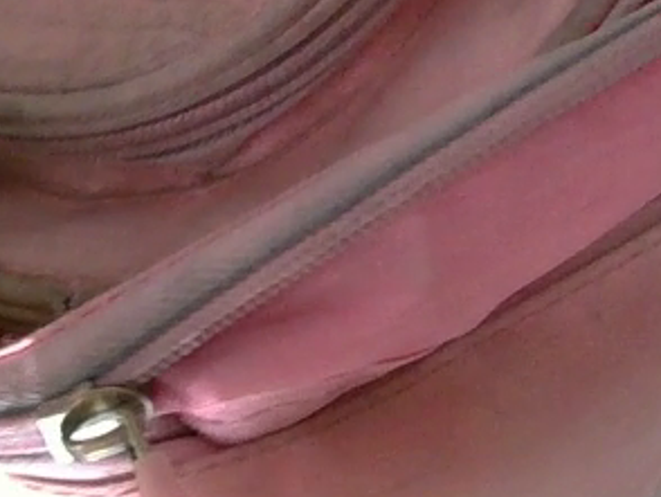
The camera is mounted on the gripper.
Q1. dist the slider at (93, 423) to the spot at (167, 52) in inches? Roughly is fine. Format: JSON
A1. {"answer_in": 2}

Q2. dist the spot at (122, 430) to the spot at (423, 64) in inches? Roughly is fine. Format: JSON
A2. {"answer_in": 3}

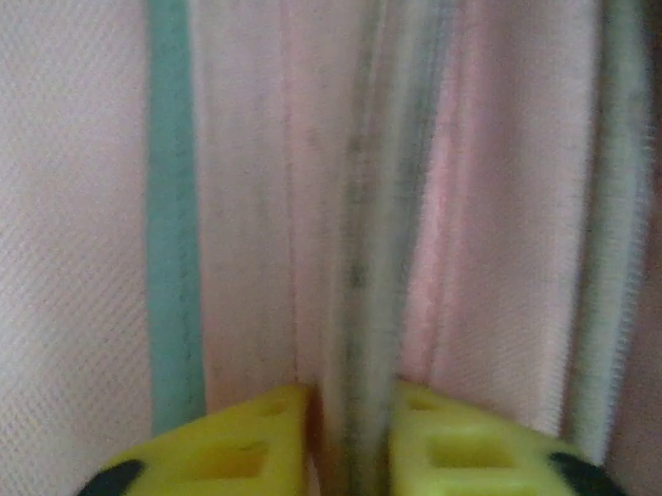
Q3. dist the spot at (0, 339) to the teal piping strip at (172, 184) in inches? Roughly is fine. Format: JSON
A3. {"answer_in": 2}

Q4. dist the spot at (336, 136) to the spot at (545, 385) in inches? Roughly is fine. Format: JSON
A4. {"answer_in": 2}

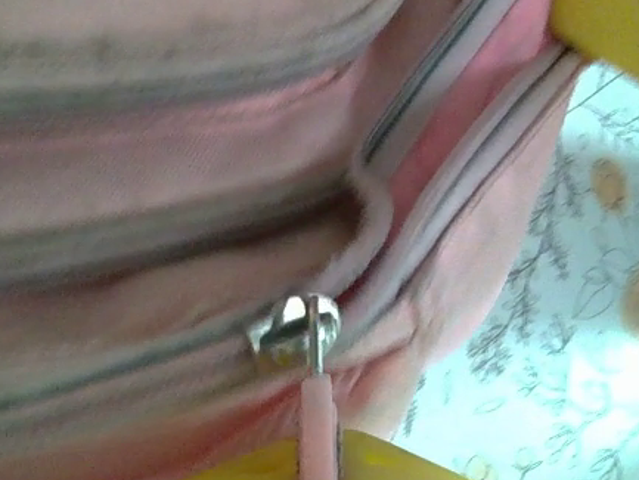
Q5. dist the spot at (164, 244) to the spot at (505, 322) in inches? Roughly is fine. Format: JSON
A5. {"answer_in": 6}

Q6. dist the spot at (86, 211) to the spot at (636, 381) in inches? Roughly is fine. Format: JSON
A6. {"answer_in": 9}

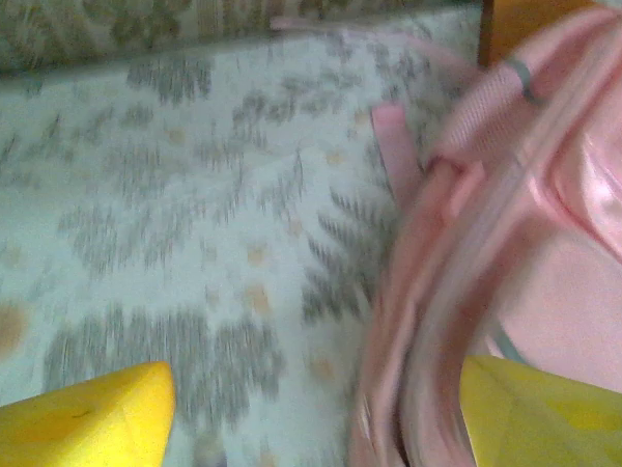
Q7. dist the spot at (546, 458) to the loose strap at (394, 158) in inches? Roughly is fine. Format: JSON
A7. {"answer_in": 10}

Q8. dist the spot at (314, 211) to the spot at (427, 321) in inches? Roughly is fine. Format: JSON
A8. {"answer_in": 4}

